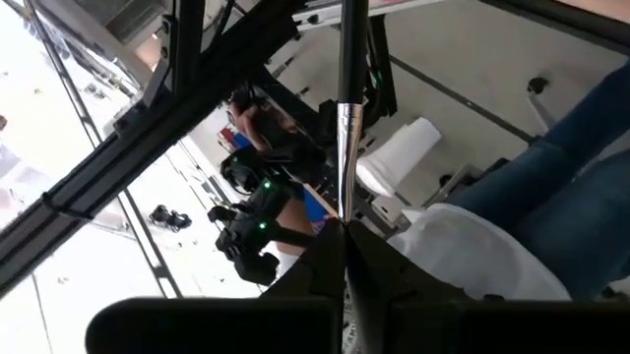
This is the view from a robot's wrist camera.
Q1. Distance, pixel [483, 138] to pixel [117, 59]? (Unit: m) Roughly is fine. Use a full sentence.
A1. The distance of pixel [483, 138] from pixel [117, 59] is about 4.30 metres.

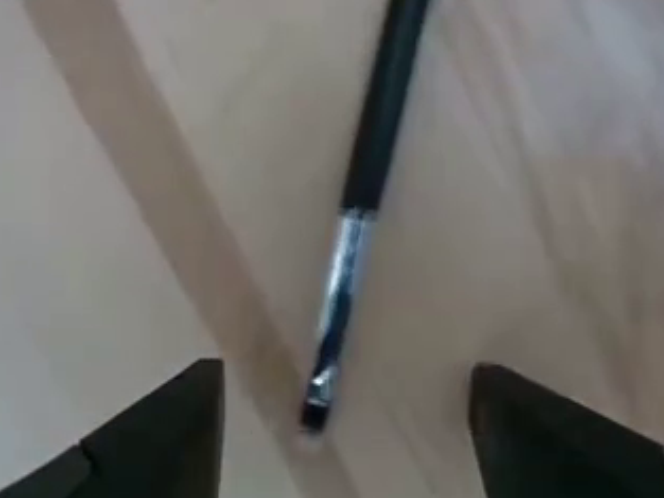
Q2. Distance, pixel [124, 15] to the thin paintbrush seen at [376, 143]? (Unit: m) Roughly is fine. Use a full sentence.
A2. The distance of pixel [124, 15] from the thin paintbrush seen at [376, 143] is about 0.05 metres.

